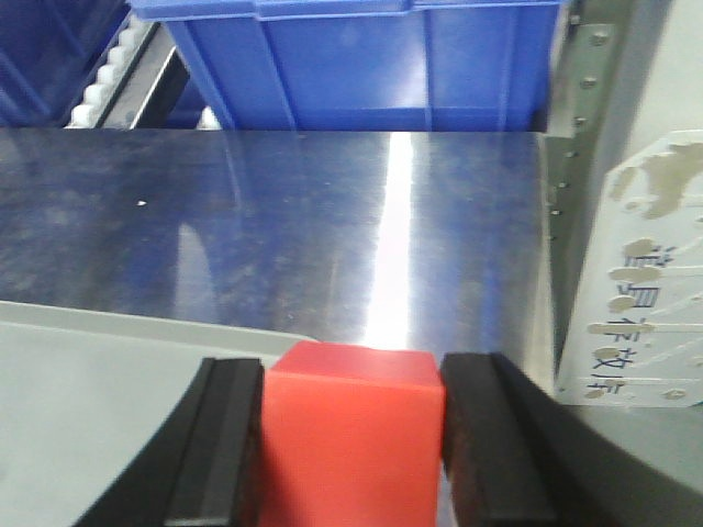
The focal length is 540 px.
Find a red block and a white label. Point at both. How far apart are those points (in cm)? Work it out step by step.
Red block: pixel (352, 434), depth ~ 9.8 cm
White label: pixel (648, 275), depth ~ 83.6 cm
Gap in the image plane ~ 45.2 cm
Depth gap = 83.6 - 9.8 = 73.8 cm
Straight-line distance = sqrt(gap in the image plane**2 + depth gap**2) = sqrt(45.2**2 + 73.8**2) = 86.5 cm
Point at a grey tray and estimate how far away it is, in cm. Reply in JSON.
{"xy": [99, 351], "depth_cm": 39.6}
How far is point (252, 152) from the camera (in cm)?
51.8
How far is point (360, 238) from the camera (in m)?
0.425
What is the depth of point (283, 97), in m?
0.483
